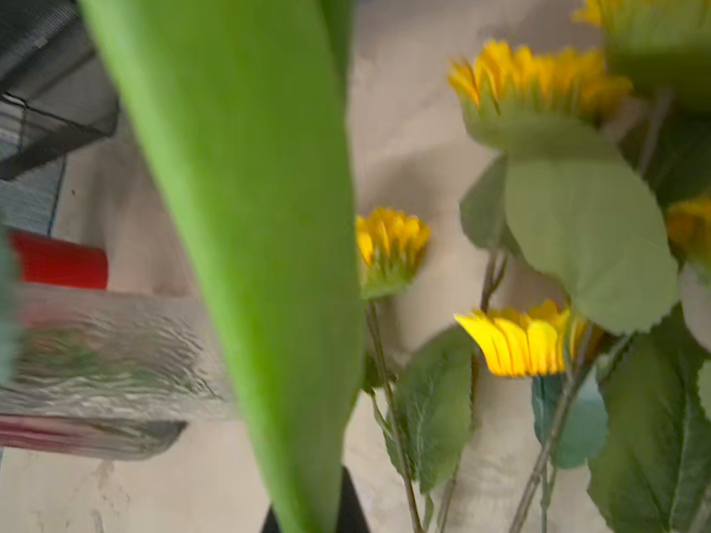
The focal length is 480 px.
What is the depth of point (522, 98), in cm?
23.2
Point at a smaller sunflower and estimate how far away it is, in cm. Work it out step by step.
Pixel: (390, 234)
Edges: (391, 209), (398, 290)
Apparent span = sqrt((398 - 391)^2 + (290 - 209)^2) = 81 px
Physical span ≈ 4.6 cm
Depth = focal length * physical span / apparent span = 480 * 4.6 / 81 = 27.3 cm
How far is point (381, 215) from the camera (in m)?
0.285
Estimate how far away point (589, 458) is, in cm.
19.4
